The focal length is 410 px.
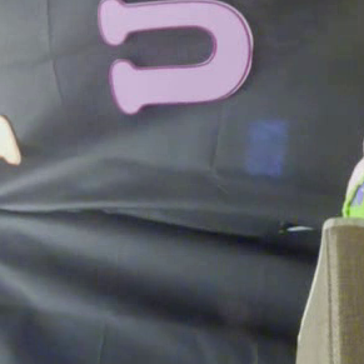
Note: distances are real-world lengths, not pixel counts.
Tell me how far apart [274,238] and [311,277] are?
14.3 cm

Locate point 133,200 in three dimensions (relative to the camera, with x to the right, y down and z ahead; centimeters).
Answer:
(-12.7, 5.1, 107.8)

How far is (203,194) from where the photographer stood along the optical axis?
1013 millimetres

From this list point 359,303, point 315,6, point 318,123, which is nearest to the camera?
point 359,303

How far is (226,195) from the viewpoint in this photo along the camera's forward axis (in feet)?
3.273

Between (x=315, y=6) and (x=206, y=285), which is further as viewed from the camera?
(x=206, y=285)

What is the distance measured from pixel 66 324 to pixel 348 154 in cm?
79.2

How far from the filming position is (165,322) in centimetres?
87.9

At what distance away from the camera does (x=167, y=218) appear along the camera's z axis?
1.039 meters

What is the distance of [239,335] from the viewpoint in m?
0.821

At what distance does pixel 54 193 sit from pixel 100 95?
37.5cm

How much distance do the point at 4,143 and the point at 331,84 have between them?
0.850 meters

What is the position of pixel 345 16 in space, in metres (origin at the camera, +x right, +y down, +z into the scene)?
(0.251, -0.360, 0.649)

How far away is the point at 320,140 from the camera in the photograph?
2.726ft

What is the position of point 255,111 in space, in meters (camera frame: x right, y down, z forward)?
(0.142, -0.169, 0.840)

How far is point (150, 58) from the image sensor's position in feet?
2.718

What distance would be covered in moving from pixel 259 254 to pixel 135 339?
36.5cm

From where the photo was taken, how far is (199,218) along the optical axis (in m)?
1.008

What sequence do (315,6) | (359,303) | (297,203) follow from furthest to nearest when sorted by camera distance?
(297,203) > (315,6) > (359,303)

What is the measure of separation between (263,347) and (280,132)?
529mm

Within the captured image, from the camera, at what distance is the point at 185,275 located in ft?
3.109

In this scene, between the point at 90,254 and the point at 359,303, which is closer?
the point at 359,303
